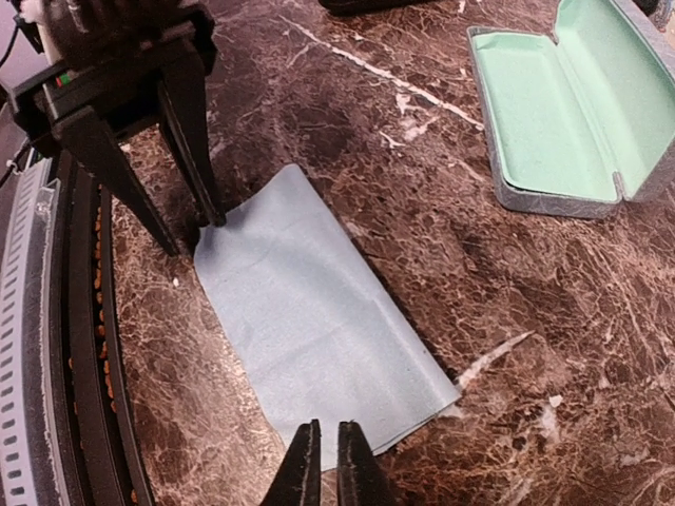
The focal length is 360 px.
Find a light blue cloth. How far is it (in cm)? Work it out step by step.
Position in the image: (324, 343)
Edge pixels: (247, 371), (377, 279)
Size in the image = √((377 − 247)² + (371 − 279)²) = 159 px
Real size ≈ 6.8 cm
Distance from the camera = focal length × real size ÷ size in the image = 360 × 6.8 ÷ 159 = 15.4 cm
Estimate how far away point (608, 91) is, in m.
0.152
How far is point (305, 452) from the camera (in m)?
0.075
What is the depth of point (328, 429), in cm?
12.9
